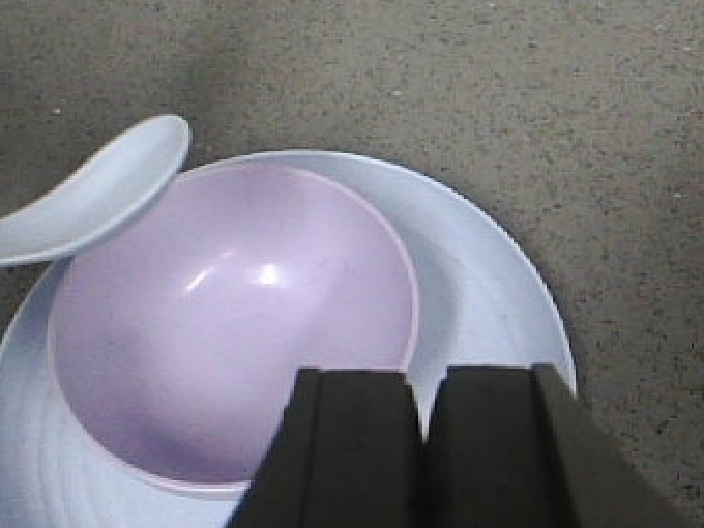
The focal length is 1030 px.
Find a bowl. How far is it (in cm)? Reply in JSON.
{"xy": [261, 274], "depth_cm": 42.6}
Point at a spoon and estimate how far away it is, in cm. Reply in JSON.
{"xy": [127, 172], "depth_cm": 31.8}
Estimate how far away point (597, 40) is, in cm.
53.9
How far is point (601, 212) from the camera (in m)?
0.471
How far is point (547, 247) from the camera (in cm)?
45.8
